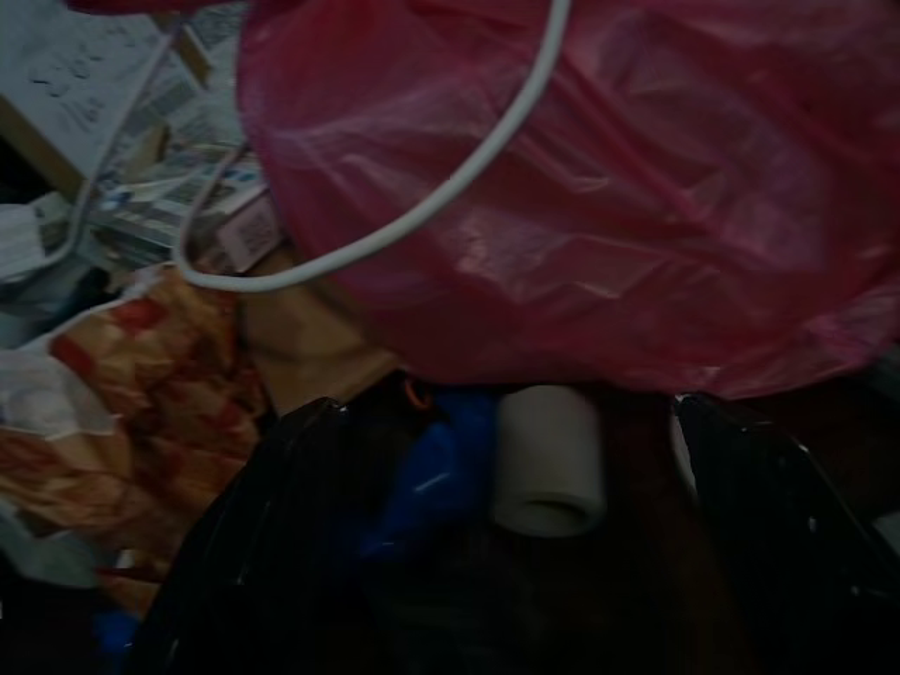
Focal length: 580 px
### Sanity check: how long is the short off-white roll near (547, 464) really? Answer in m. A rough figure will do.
About 0.04 m.

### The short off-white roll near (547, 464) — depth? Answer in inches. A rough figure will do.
Its depth is about 6 in.

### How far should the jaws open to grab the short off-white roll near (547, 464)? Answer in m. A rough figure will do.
About 0.03 m across.

